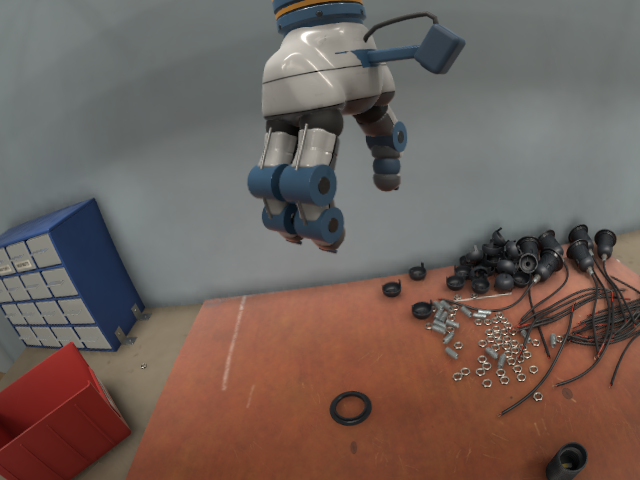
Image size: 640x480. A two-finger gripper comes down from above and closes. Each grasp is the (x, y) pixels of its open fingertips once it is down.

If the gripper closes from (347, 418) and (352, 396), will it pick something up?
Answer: No

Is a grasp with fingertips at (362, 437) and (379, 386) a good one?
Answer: No

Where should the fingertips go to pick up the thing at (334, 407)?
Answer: [[325, 412], [375, 401]]

